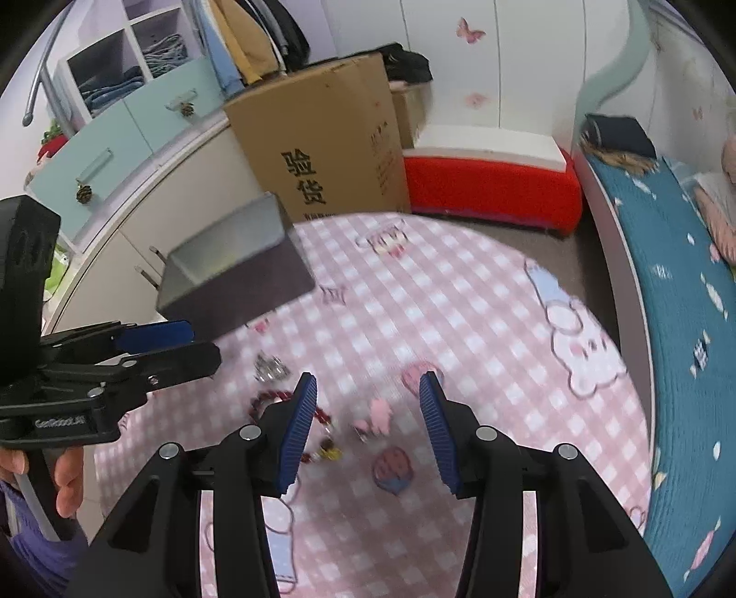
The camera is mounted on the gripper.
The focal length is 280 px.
In the comparison between the tin at (234, 271) and pixel (181, 107), the closer to the camera is the tin at (234, 271).
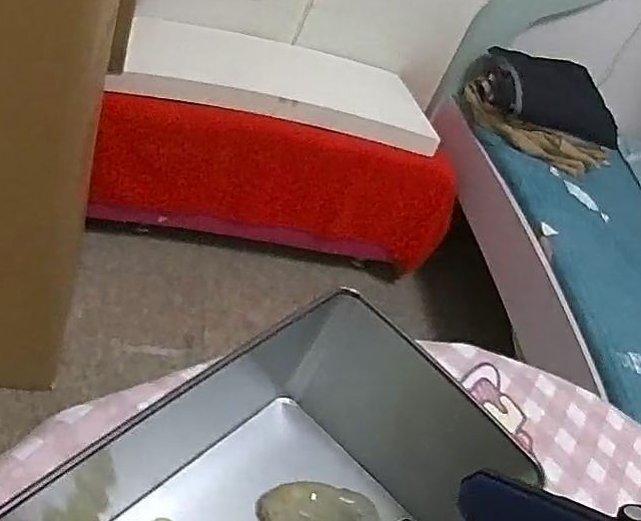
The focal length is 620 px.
In the comparison between pixel (519, 144) and the metal tin at (431, 394), the closer to the camera is the metal tin at (431, 394).
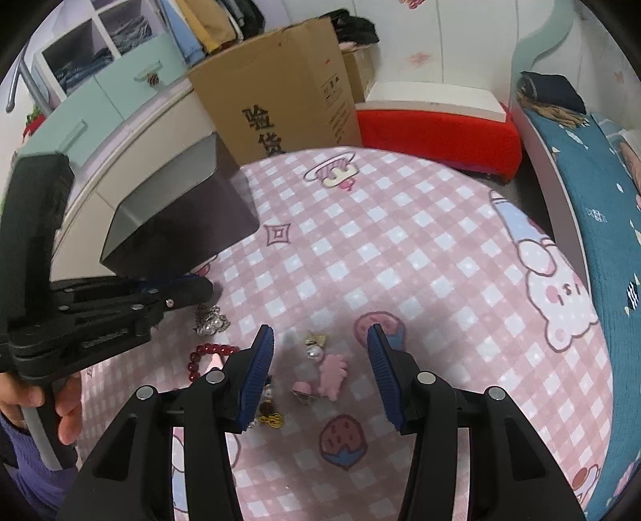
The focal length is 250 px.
In the comparison between the pink earrings at (329, 373) and pixel (426, 145), the closer to the camera is the pink earrings at (329, 373).
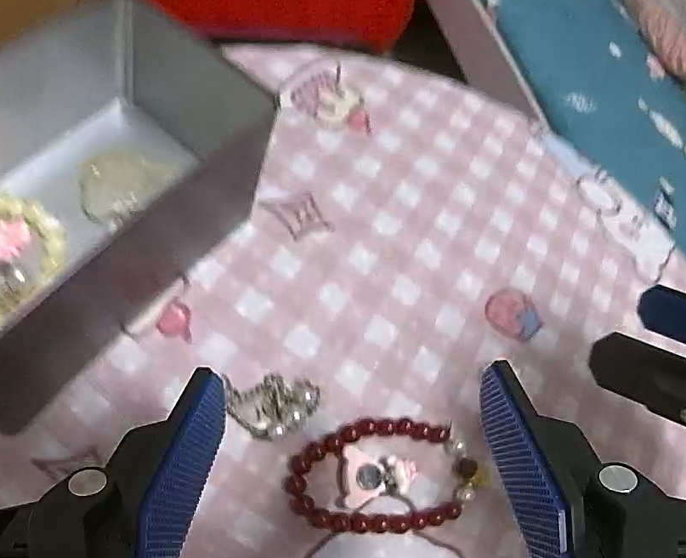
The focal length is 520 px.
In the comparison between the tablecloth at (442, 231) and the tin at (50, 204), the closer to the camera is the tin.
